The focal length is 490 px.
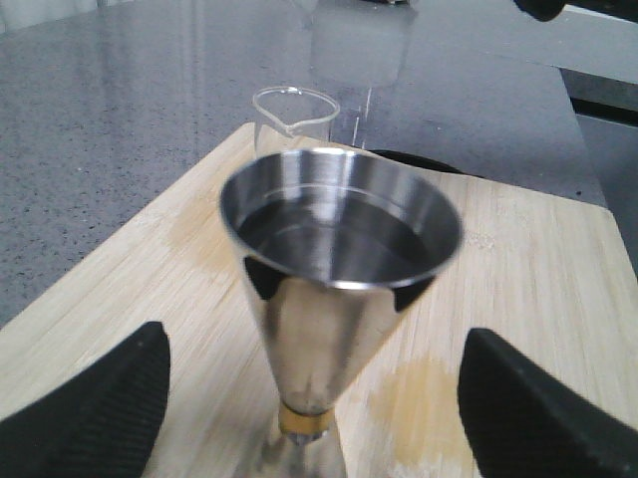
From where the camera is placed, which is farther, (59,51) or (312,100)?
(59,51)

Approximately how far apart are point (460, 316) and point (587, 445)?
0.571ft

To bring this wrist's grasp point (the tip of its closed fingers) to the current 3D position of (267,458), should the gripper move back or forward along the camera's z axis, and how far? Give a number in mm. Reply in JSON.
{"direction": "forward", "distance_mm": 41}

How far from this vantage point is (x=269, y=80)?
53.3 cm

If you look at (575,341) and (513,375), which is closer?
(513,375)

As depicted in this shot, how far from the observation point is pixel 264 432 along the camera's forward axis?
17.9 cm

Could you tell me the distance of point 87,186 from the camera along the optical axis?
0.323 m

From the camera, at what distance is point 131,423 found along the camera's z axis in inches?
3.53

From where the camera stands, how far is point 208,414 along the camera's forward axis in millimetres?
181

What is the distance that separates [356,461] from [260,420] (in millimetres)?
37

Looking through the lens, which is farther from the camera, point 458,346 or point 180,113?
point 180,113

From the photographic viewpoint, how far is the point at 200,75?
518mm

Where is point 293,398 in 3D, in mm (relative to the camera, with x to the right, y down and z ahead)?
(-6, 44, 121)

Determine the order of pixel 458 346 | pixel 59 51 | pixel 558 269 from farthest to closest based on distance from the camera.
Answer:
pixel 59 51 → pixel 558 269 → pixel 458 346

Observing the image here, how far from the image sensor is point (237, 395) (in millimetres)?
189

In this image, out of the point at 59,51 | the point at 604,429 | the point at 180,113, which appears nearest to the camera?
the point at 604,429

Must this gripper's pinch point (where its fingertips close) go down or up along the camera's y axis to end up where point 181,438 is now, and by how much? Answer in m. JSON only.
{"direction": "down", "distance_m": 0.044}

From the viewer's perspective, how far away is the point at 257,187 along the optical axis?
0.360ft

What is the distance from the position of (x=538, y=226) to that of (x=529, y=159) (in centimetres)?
15.1

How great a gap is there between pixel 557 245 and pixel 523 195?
0.059 m

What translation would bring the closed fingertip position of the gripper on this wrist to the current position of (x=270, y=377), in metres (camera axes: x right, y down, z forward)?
(-0.019, 0.031, 0.082)

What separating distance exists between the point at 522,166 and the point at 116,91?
374 mm

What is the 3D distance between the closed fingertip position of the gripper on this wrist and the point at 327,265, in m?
0.023

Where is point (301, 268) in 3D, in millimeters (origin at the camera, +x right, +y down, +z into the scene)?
(-4, 11, 111)

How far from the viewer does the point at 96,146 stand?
36.7cm

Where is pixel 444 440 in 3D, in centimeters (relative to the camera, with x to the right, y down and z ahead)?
(4.7, 8.3, 18.6)

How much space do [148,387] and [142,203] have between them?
236 mm
